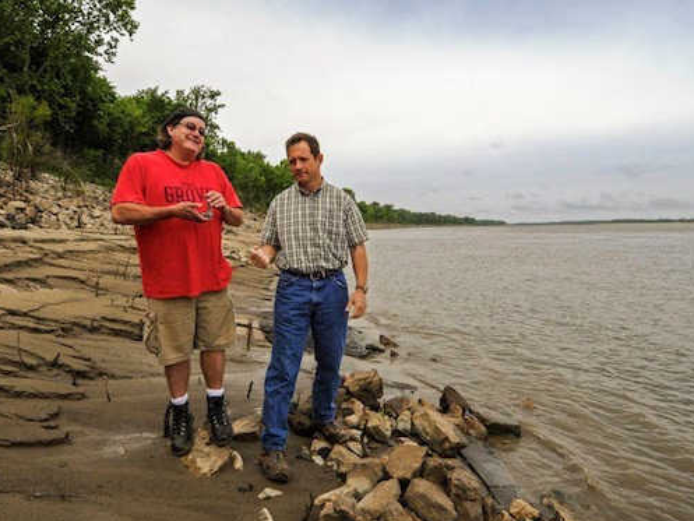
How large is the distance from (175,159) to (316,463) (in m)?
2.60

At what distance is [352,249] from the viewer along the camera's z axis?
3718 millimetres

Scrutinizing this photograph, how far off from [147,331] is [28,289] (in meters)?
4.66

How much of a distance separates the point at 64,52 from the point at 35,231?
897 inches

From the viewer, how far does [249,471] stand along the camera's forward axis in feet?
10.7

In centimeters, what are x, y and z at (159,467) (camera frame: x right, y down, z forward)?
(-130, 144, 310)

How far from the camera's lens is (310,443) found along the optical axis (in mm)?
3927

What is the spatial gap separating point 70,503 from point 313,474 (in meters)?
1.63

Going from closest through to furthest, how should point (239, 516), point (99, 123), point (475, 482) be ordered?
point (239, 516)
point (475, 482)
point (99, 123)

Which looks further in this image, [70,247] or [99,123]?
[99,123]

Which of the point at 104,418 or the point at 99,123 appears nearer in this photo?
the point at 104,418

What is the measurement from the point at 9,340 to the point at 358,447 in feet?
11.8

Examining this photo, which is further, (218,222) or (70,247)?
(70,247)

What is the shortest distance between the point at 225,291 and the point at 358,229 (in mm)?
1163

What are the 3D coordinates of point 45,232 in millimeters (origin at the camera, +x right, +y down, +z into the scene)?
(-6900, -638, 10008)

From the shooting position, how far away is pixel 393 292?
1662 cm

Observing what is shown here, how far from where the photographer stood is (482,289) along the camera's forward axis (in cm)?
1734

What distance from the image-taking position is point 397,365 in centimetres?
775

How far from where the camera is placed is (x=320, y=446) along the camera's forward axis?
12.5 feet

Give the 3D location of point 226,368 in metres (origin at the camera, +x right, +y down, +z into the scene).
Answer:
(-1.58, 1.41, 5.88)

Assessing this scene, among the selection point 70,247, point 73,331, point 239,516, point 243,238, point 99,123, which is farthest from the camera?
point 99,123

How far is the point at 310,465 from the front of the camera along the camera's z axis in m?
3.57

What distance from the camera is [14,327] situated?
4818 mm
